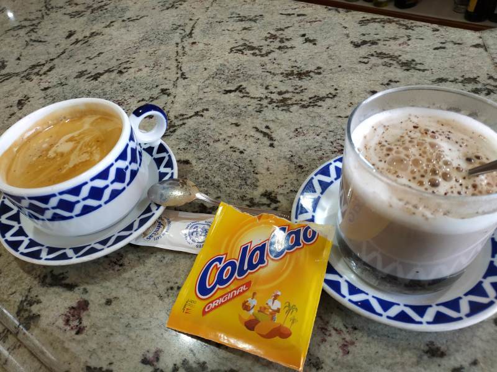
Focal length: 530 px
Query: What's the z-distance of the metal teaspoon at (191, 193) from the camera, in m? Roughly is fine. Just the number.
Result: 0.36
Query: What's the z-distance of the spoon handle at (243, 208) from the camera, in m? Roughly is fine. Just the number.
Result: 0.35
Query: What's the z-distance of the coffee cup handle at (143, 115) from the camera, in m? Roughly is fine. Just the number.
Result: 0.36
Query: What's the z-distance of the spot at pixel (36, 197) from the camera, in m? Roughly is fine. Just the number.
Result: 0.30
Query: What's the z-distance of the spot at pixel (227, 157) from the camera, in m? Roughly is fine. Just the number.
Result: 0.41
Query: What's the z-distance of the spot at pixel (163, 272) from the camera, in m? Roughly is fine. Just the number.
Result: 0.33
